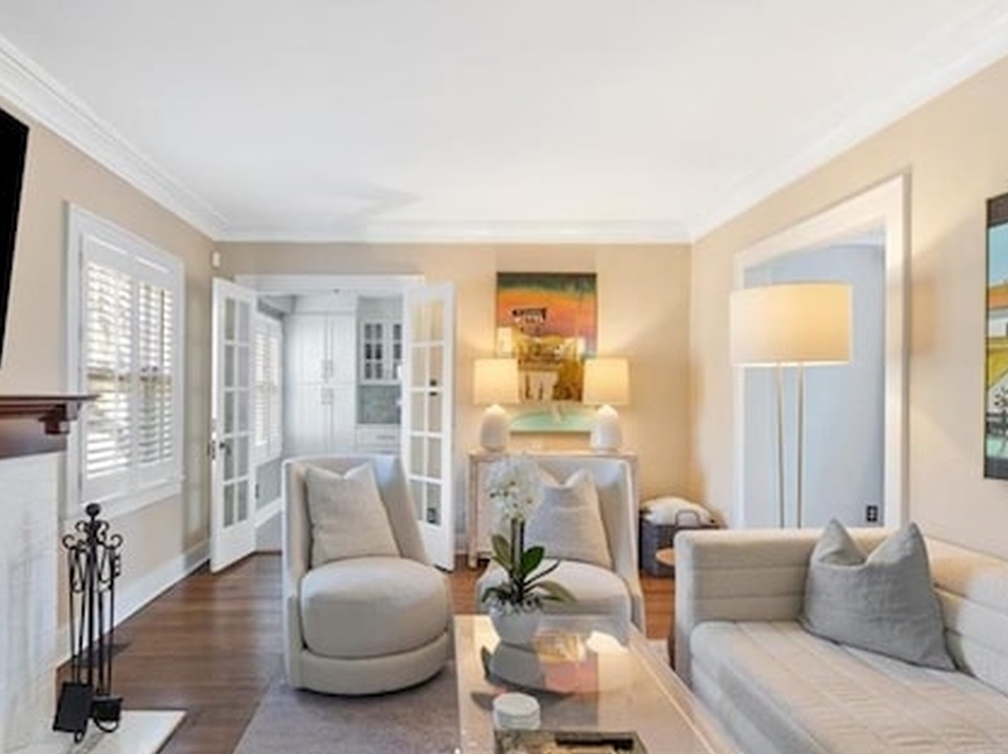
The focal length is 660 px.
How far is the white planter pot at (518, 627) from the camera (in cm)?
216.0
